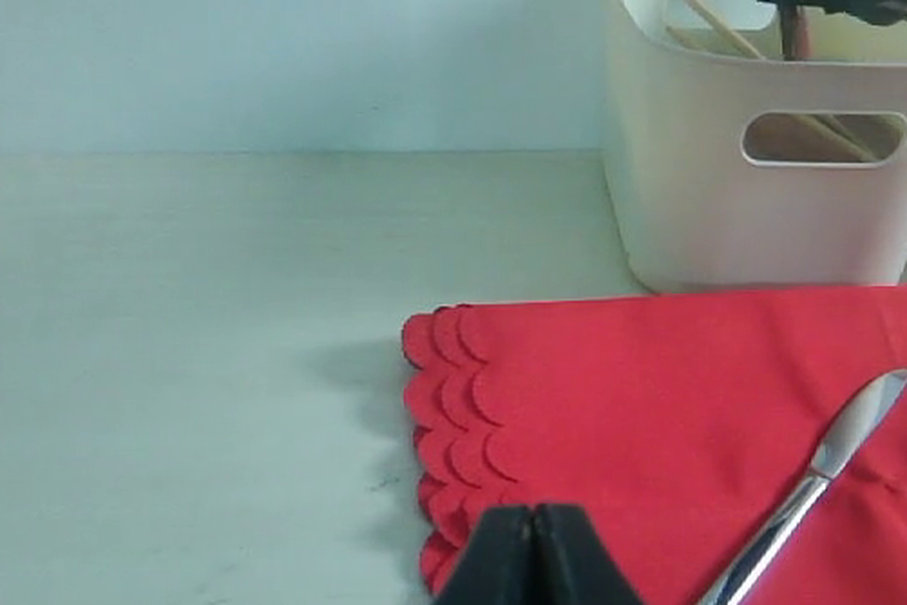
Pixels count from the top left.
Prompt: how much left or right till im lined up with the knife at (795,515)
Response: Right 10.5 cm.

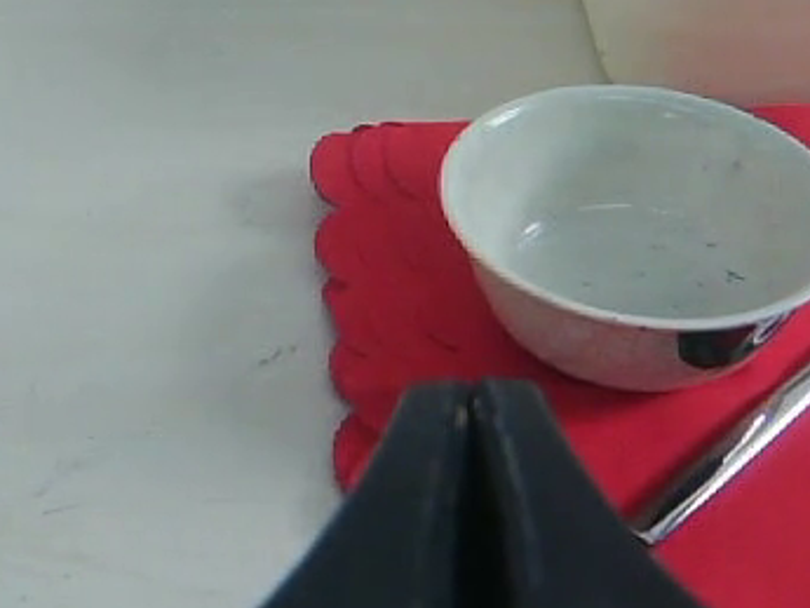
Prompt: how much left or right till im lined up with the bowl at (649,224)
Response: Right 6.5 cm.

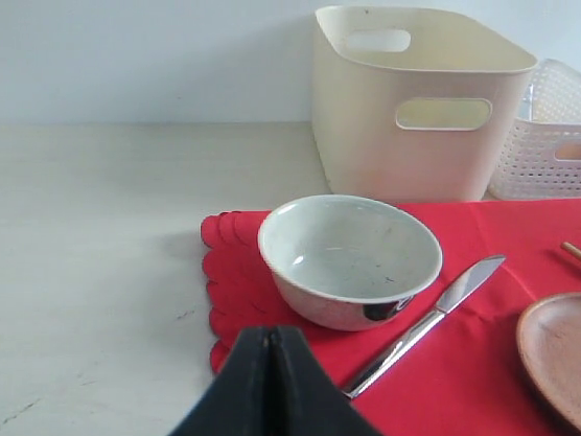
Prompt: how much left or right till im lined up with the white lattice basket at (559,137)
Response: Right 26.2 cm.

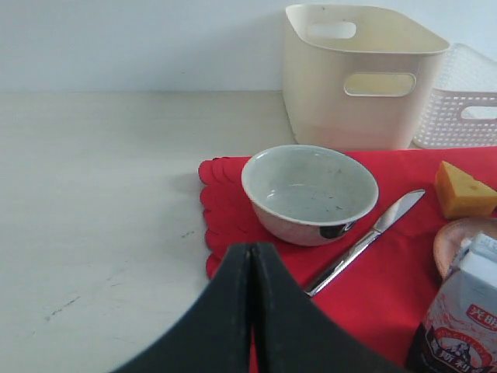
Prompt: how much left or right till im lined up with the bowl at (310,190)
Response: Right 6.5 cm.

